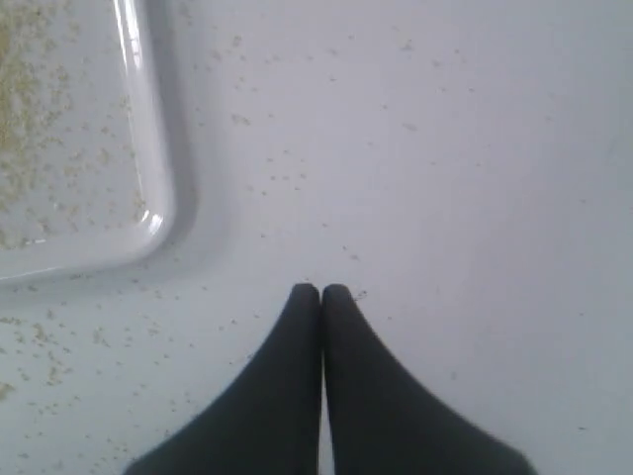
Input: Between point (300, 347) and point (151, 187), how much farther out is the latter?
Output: Relative to the camera, point (151, 187) is deeper than point (300, 347) by 6.2 in.
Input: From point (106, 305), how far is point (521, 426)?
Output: The 3D distance between point (106, 305) and point (521, 426) comes to 9.2 in.
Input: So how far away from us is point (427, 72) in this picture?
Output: The distance between the lens and point (427, 72) is 10.7 in.
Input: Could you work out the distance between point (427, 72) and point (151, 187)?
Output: Taking depth into account, point (427, 72) and point (151, 187) are 6.4 in apart.
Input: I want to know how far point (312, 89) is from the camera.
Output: The scene depth at point (312, 89) is 10.5 in.
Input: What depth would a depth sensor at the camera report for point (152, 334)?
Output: Seen from the camera, point (152, 334) lies at a depth of 10.1 in.
